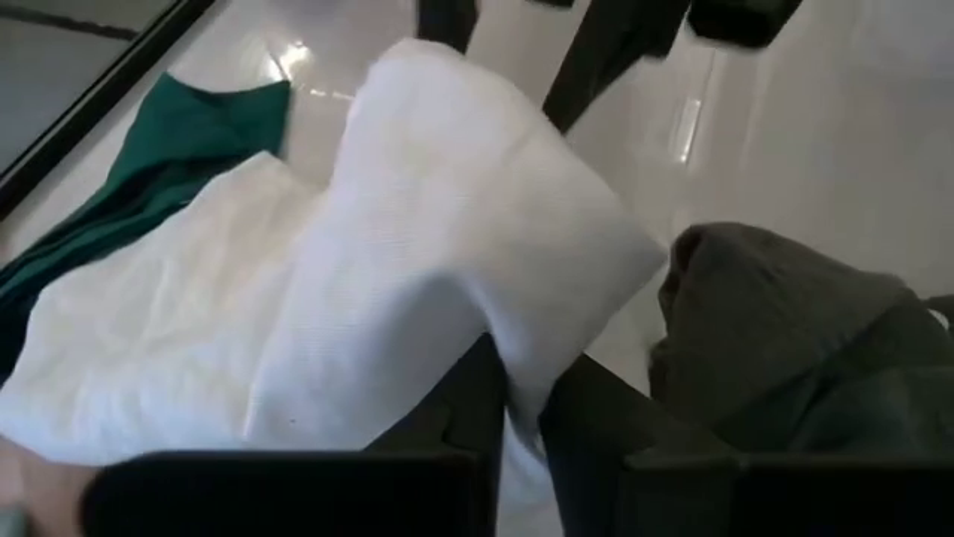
Q1. Find the left/right offset of the white towel at (x=515, y=336) relative to the tips of the gripper. Answer in mm. Leave out the unit. Positive means right.
A1. -4

